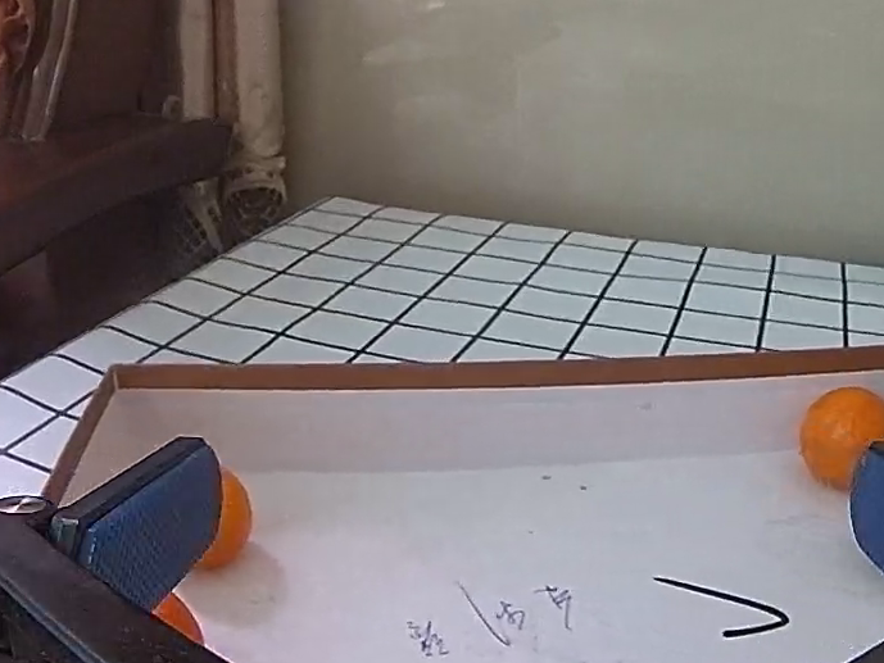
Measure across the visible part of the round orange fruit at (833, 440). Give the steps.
Physical size ~ 3.9 cm
Opposite edges: (808, 469), (876, 395)
Apparent size = sqrt((876 - 808)**2 + (469 - 395)**2) = 100 px
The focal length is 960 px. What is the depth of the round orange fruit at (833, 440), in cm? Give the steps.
Distance from the camera = focal length * physical size / apparent size = 960 * 3.9 / 100 = 37.4 cm
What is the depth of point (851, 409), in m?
0.35
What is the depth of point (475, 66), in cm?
70.7
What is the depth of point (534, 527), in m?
0.33
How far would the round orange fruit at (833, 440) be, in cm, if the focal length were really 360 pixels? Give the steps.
Distance from the camera = focal length * physical size / apparent size = 360 * 3.9 / 100 = 14.0 cm
